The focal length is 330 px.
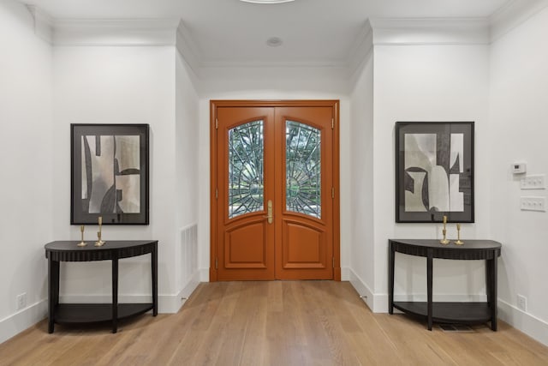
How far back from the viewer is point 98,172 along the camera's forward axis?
3.14 m

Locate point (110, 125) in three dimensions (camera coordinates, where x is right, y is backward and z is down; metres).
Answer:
(-1.57, -3.15, -0.55)

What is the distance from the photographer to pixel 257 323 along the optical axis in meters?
2.91

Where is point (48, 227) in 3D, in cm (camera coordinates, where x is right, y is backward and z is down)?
(-215, -312, 42)

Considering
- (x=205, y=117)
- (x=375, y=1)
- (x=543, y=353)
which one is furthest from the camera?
(x=205, y=117)

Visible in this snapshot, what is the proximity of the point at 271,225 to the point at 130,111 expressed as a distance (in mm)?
2100

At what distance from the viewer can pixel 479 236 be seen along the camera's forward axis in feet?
10.5

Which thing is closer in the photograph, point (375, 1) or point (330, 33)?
point (375, 1)

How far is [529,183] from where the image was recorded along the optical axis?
271 cm

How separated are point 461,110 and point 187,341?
3.26 m

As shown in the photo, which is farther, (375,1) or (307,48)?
(307,48)

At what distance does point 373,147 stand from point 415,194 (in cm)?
61

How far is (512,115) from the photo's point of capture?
2.90 metres

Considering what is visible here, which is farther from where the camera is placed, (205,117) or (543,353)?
(205,117)

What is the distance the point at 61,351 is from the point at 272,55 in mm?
3572

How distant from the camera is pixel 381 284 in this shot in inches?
125

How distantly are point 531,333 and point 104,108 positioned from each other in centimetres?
424

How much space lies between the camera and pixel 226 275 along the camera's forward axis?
4.17m

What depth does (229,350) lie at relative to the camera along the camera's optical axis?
8.02 ft

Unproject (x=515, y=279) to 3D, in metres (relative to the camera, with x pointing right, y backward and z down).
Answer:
(2.10, -2.84, 0.84)

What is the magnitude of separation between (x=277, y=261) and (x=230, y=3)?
9.62 feet

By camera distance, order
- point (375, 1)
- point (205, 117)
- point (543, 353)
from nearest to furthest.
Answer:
point (543, 353) < point (375, 1) < point (205, 117)

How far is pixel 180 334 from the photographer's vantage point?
2.70m
